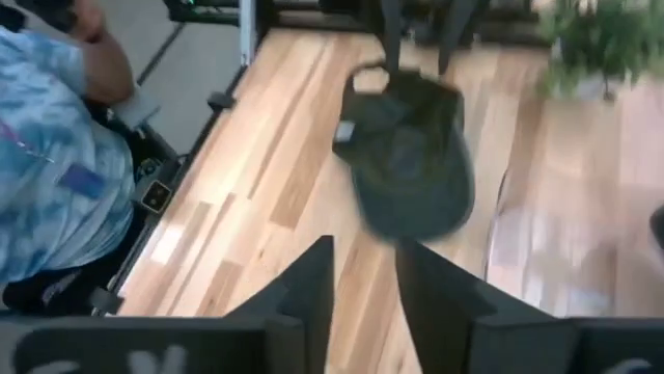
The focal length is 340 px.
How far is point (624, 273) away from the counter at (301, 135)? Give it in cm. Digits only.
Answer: 47.1
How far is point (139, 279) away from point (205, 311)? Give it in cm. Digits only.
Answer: 13.0
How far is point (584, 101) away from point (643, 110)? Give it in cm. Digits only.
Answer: 7.1
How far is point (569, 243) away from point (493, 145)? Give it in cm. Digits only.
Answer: 16.3
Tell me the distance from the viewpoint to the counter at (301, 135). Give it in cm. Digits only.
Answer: 57.3
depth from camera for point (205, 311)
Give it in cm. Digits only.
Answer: 46.6
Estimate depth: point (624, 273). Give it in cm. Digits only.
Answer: 38.3
